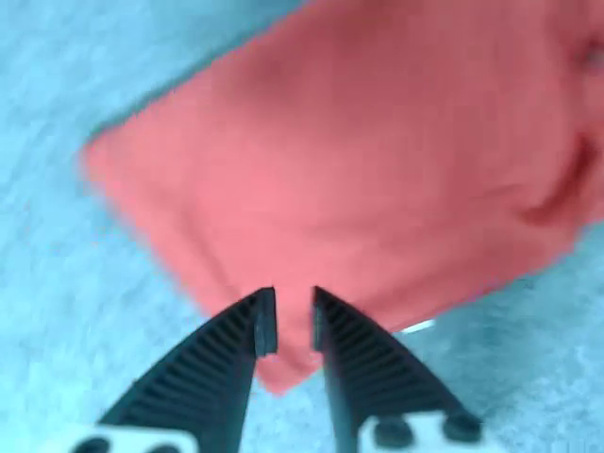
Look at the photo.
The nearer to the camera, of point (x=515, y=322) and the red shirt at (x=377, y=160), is the red shirt at (x=377, y=160).
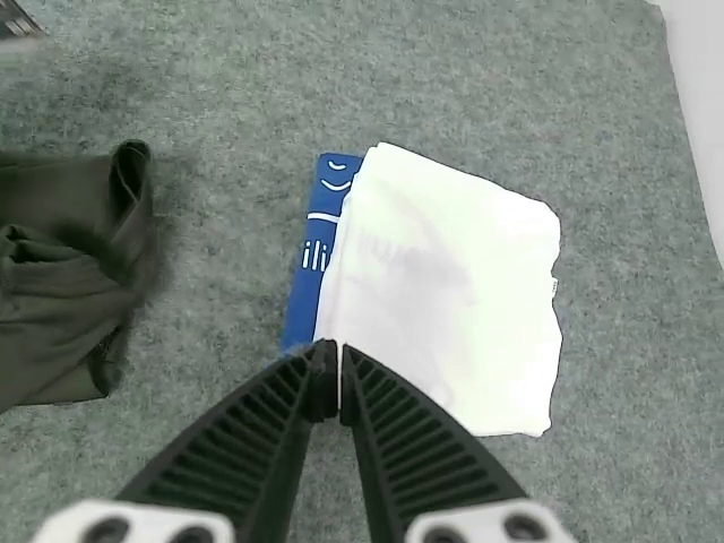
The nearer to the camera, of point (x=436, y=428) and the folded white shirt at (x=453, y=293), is point (x=436, y=428).
